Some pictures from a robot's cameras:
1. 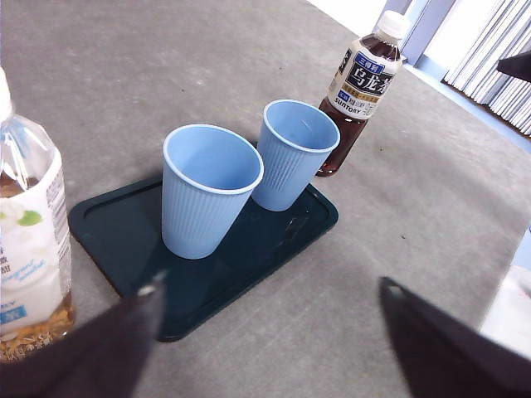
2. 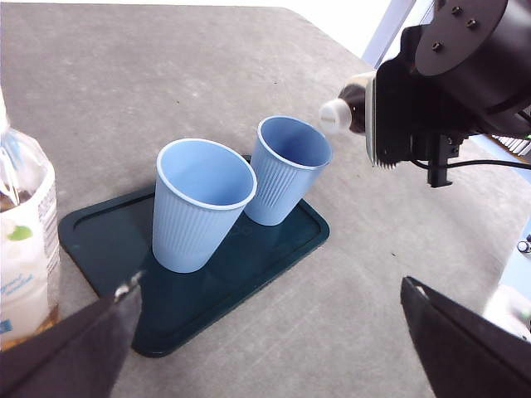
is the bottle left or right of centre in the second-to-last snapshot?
right
